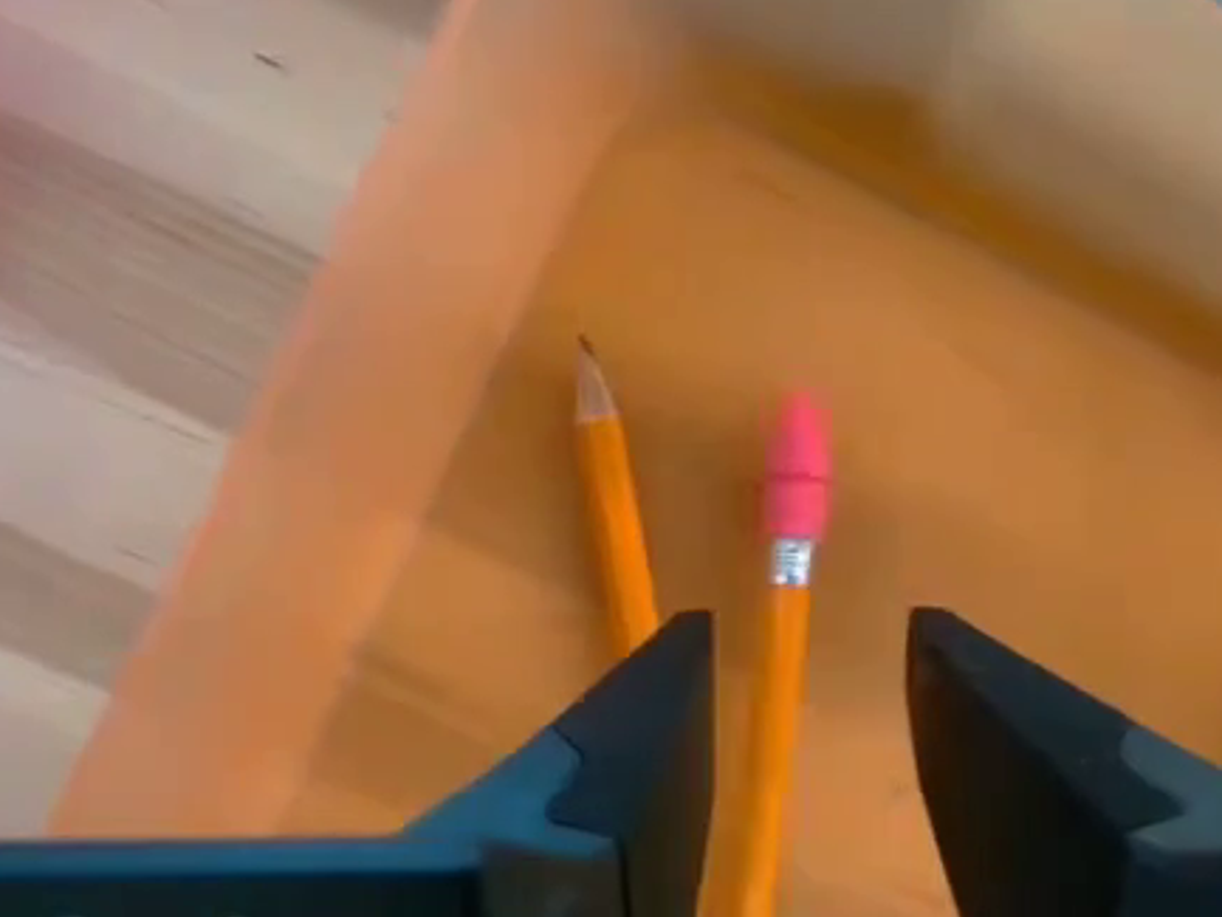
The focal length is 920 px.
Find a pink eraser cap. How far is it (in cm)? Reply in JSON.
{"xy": [797, 483], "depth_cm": 15.4}
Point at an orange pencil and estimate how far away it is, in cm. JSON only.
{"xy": [622, 557], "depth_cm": 15.3}
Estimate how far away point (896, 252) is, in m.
0.166
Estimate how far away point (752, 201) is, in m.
0.162
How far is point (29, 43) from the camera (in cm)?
14.4
